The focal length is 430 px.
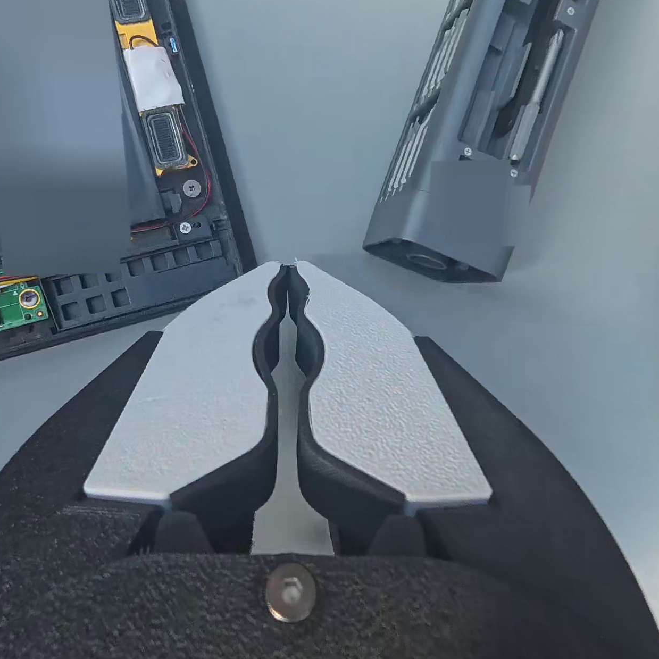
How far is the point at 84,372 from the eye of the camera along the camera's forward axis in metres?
0.142

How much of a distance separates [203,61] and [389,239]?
0.092 m

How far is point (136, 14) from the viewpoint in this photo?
4.89 inches

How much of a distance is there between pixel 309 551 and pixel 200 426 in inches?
4.58

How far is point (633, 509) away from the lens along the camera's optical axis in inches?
8.01

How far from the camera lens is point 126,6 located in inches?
4.86

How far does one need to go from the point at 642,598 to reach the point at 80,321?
0.464 ft

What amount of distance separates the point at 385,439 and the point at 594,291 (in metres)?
0.156

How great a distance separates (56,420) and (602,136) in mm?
219

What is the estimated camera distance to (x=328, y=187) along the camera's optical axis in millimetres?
158

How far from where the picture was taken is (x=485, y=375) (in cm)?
18.1

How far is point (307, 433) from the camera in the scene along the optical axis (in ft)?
0.247

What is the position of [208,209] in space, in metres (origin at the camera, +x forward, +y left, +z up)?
(0.140, 0.042, 0.041)

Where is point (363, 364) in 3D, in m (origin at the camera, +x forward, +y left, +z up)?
(0.090, -0.006, -0.007)

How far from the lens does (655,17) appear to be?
0.611 ft

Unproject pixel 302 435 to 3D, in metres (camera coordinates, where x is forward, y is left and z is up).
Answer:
(0.075, 0.005, -0.018)

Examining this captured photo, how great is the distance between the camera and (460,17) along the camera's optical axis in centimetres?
14.1
